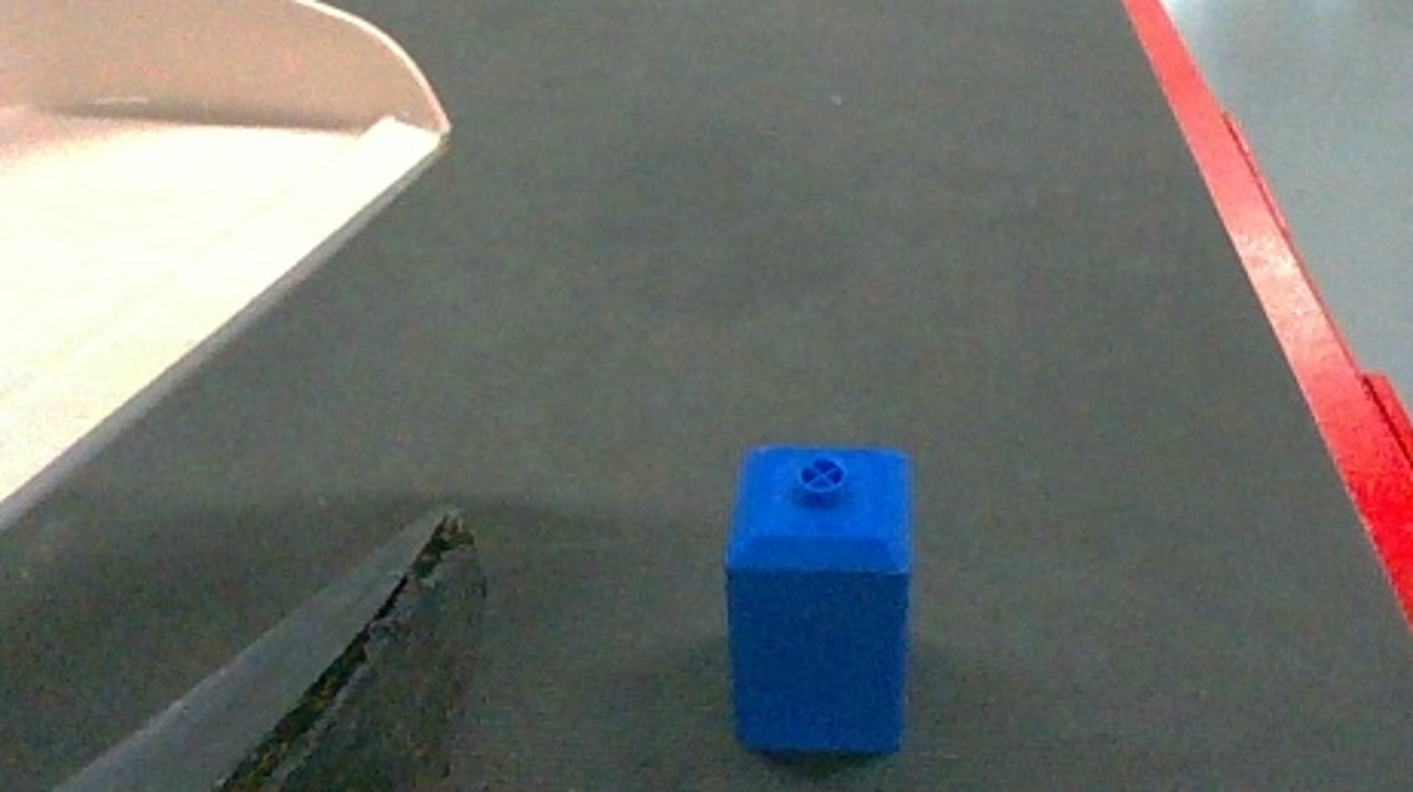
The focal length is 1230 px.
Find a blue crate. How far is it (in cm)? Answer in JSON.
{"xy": [824, 555], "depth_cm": 30.0}
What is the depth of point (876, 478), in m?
0.323
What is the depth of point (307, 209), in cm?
31.8
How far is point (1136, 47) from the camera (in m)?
0.844
